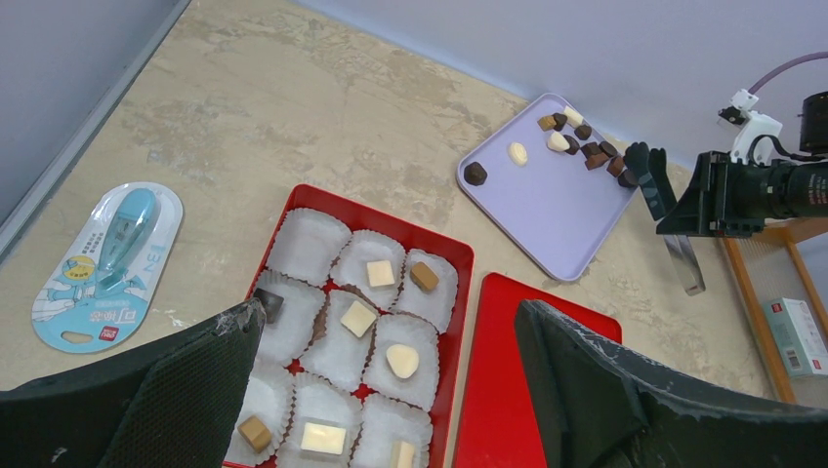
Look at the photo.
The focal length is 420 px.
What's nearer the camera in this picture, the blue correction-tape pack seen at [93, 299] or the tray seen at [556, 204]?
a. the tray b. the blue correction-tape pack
b. the blue correction-tape pack
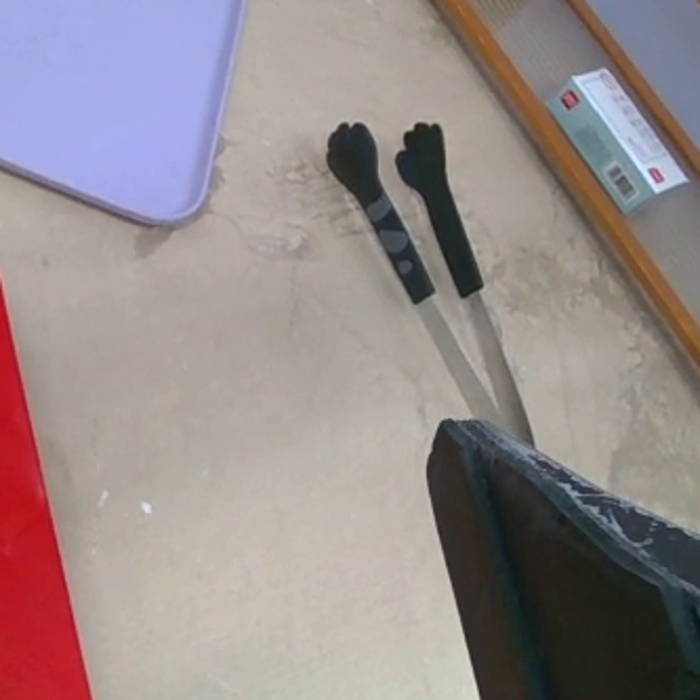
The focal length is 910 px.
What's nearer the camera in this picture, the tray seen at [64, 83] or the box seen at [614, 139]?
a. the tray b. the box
a. the tray
